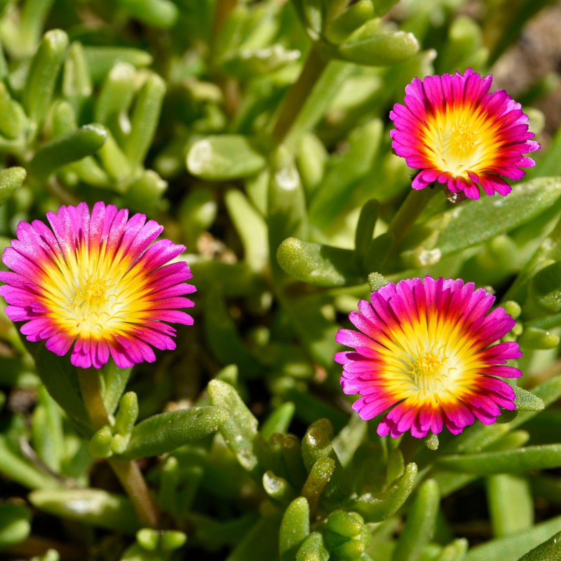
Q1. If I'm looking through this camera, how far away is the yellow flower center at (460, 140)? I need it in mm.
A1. It's roughly 248 millimetres from the lens.

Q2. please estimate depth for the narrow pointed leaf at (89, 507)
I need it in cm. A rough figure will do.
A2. Roughly 29 centimetres.

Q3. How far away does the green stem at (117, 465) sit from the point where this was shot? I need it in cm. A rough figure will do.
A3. I'd say 26 centimetres.

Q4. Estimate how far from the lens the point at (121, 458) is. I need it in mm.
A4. Close to 260 millimetres.

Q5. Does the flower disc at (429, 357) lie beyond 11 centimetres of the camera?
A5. Yes

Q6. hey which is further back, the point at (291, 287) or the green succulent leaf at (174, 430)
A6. That would be the point at (291, 287).

